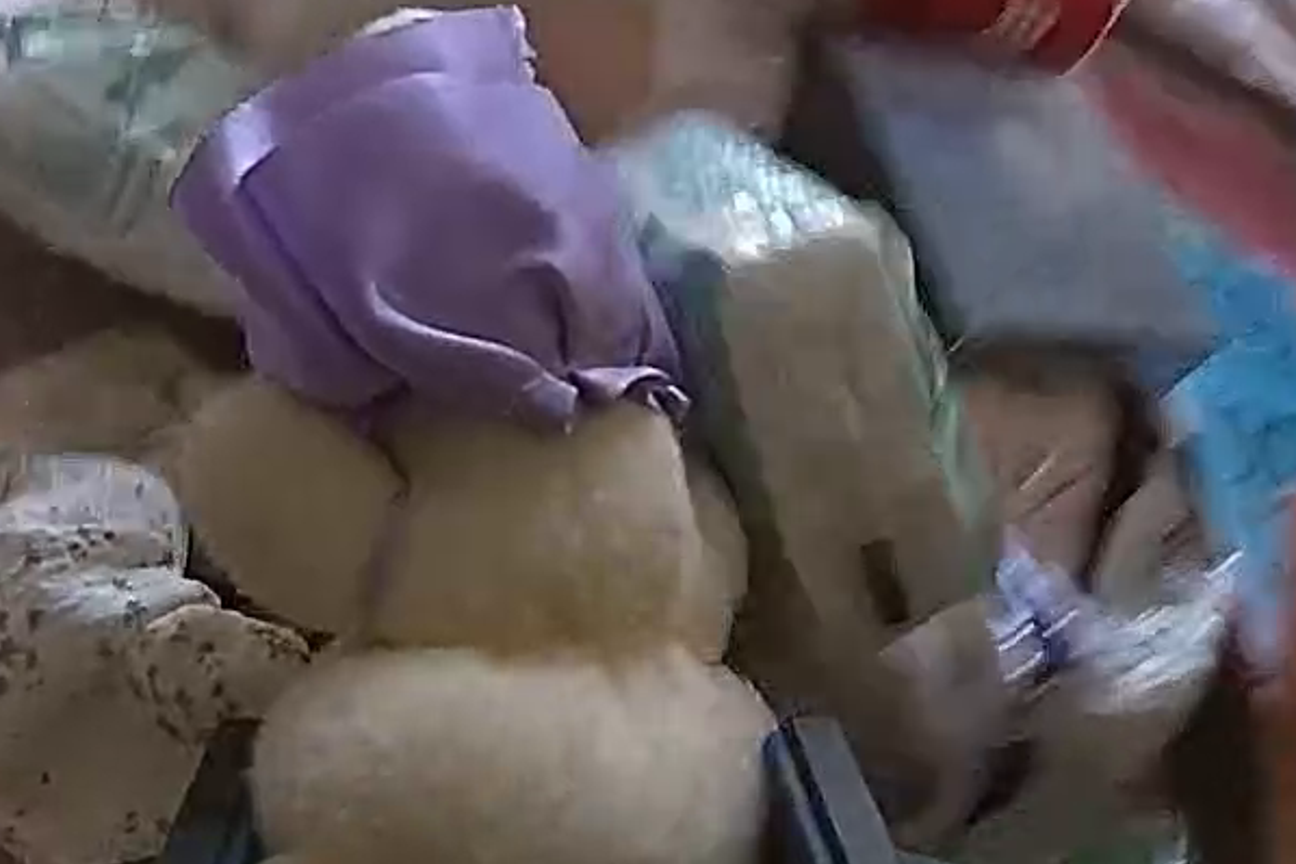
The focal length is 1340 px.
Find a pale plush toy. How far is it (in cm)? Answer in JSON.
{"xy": [506, 787], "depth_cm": 10.0}
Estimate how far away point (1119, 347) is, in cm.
22.3
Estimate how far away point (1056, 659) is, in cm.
15.7
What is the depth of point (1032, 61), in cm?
26.6
